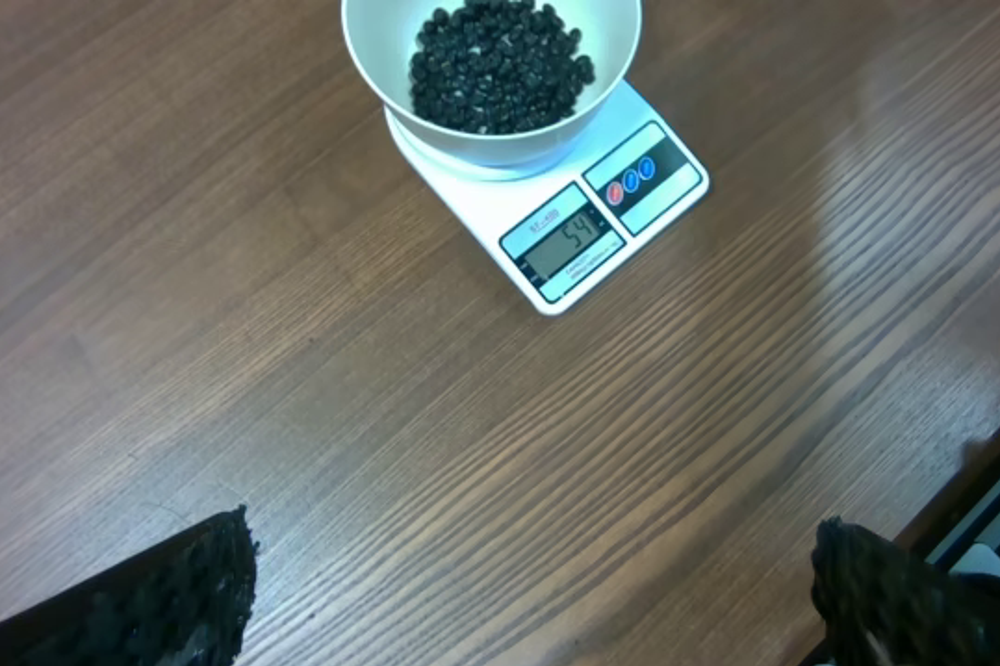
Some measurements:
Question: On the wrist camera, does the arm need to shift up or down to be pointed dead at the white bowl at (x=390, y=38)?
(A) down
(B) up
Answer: (B) up

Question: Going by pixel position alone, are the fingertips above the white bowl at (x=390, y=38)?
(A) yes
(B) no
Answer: (B) no

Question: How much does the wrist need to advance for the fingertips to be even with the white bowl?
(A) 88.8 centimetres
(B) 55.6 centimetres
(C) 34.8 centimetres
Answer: (C) 34.8 centimetres

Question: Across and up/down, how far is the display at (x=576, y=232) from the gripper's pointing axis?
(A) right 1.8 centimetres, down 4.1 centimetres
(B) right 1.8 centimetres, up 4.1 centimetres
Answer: (A) right 1.8 centimetres, down 4.1 centimetres

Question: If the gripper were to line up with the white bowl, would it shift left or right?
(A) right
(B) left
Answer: (B) left

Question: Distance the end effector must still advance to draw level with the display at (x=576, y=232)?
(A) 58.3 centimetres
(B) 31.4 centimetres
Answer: (B) 31.4 centimetres

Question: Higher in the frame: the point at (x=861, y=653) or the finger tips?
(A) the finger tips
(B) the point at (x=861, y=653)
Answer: (A) the finger tips

